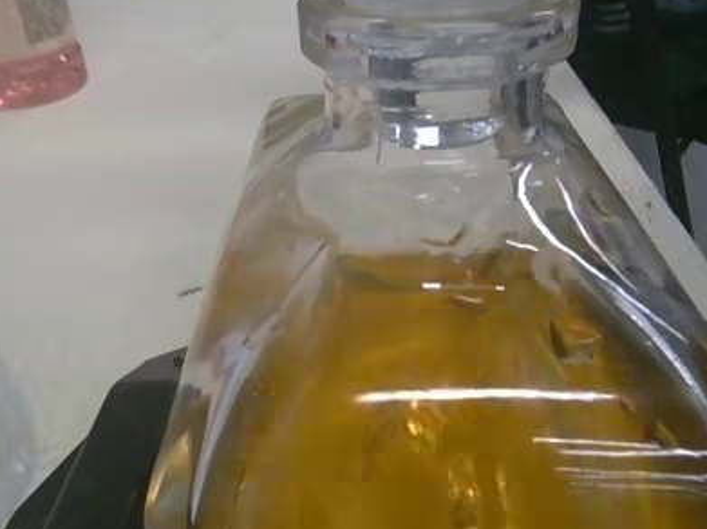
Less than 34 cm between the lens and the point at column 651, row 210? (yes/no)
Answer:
yes
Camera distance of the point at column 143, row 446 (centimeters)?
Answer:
6.8
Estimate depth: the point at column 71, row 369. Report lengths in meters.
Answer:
0.199
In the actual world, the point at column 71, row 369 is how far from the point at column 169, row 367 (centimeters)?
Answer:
13.2
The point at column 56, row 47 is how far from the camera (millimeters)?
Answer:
359
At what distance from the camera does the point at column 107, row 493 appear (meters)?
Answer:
0.063
